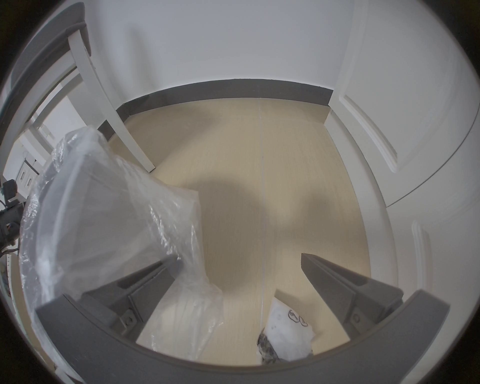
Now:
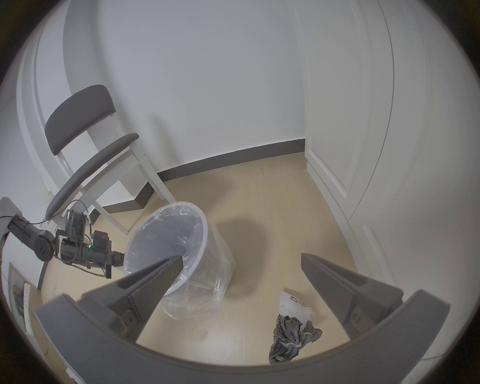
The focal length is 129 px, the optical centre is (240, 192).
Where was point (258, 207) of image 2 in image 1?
[252, 154]
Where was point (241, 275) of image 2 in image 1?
[210, 260]
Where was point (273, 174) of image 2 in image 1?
[279, 117]
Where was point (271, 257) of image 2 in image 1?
[263, 238]
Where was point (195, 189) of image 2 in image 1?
[167, 122]
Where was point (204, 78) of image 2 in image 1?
out of view
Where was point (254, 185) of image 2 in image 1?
[251, 124]
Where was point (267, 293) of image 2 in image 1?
[249, 295]
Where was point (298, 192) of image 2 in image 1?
[313, 148]
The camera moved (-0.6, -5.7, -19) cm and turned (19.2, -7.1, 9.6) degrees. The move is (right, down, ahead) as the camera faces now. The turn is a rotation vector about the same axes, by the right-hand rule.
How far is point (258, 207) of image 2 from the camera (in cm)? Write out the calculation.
Match in image 1: (252, 154)
Lens distortion: small
Corrected for the turn = (252, 154) rotated by (-19.2, 7.1, -9.6) degrees = (265, 195)
Disparity in y = 195 - 207 = -12 px
Pixels from centre = 195 - 192 = 3 px
Depth = (focal length · move down - pixels from centre · move ahead) / disparity = (129 · (-5.7) - 3 · (-19)) / (-12) = (-735.3 - (-57)) / (-12) = -678.3 / (-12) = 56.5 cm
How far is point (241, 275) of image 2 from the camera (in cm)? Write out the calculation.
Match in image 1: (210, 260)
Lens distortion: too large to triangulate
Estimated depth ≈ 36.7 cm
